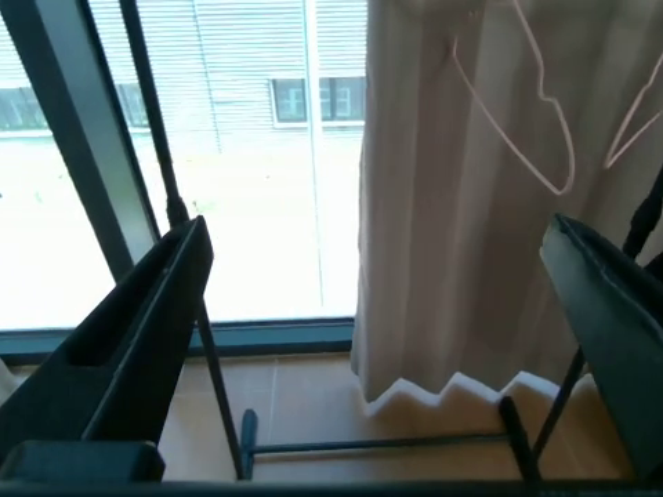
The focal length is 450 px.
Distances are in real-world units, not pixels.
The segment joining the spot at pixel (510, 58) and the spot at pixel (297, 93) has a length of 51 cm.
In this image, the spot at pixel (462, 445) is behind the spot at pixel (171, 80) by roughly 19 cm.
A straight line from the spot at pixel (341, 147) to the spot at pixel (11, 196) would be 93 cm long.
